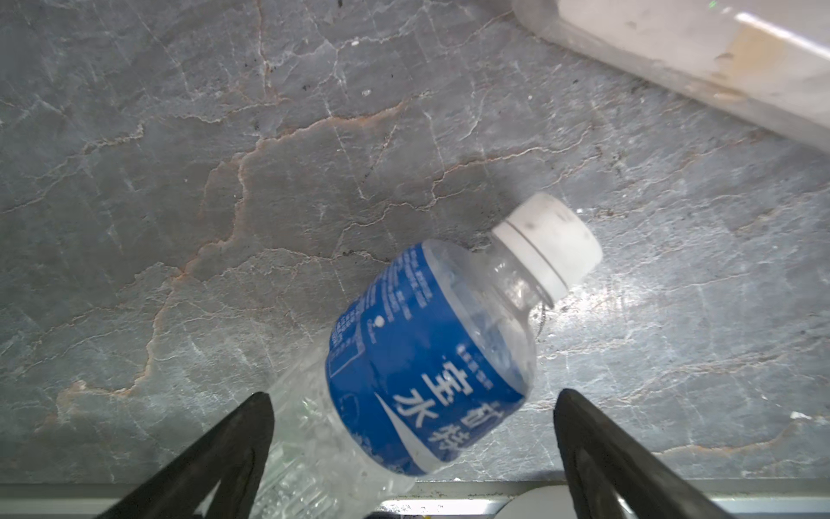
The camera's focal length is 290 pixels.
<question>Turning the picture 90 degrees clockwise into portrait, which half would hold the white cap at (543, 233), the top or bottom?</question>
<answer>Bottom.</answer>
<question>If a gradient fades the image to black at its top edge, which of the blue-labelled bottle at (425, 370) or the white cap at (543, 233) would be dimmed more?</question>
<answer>The white cap.</answer>
